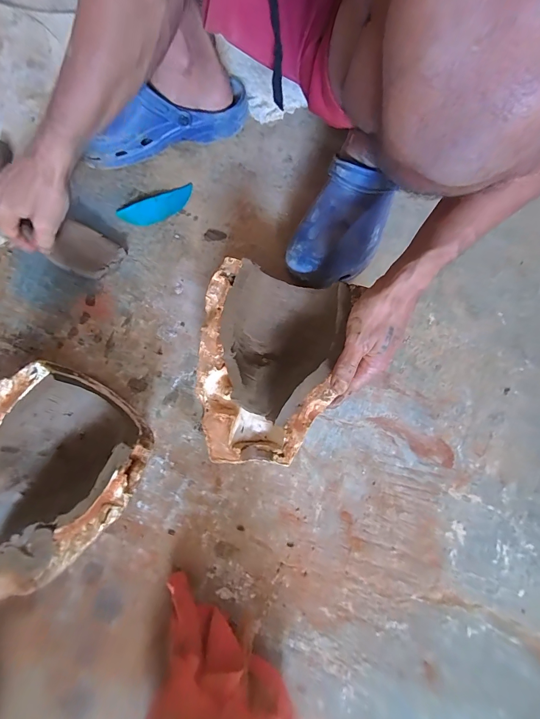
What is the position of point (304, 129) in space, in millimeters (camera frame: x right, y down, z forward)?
(58, -379, 548)

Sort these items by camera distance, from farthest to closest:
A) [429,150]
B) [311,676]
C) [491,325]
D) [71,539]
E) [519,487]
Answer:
[491,325]
[519,487]
[311,676]
[71,539]
[429,150]

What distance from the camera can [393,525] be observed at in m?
0.417

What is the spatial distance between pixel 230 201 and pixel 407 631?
2.029 ft

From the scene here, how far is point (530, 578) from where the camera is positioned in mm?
402

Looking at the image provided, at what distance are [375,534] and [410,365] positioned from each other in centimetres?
22.4

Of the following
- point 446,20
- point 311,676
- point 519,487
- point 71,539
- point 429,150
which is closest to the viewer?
point 446,20

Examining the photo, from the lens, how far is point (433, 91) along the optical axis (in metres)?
0.124

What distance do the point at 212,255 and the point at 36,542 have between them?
1.330 feet

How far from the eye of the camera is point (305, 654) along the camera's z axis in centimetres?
38.0

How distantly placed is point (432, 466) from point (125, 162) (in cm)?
62.9

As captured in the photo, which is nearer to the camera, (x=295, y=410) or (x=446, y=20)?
(x=446, y=20)

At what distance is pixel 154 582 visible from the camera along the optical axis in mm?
398

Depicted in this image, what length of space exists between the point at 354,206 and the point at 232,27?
0.859 ft

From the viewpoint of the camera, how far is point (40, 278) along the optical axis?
48.3 centimetres

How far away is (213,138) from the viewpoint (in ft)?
1.735

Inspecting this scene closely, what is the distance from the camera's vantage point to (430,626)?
1.292ft

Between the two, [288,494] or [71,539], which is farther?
[288,494]

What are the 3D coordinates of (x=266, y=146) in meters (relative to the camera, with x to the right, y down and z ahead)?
(-0.005, -0.343, 0.534)

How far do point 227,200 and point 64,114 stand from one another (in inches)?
8.77

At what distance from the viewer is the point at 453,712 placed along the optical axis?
1.214 ft

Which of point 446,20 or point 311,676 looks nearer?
point 446,20

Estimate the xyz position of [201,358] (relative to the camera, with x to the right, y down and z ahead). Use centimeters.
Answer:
(-8.0, -0.1, 39.1)
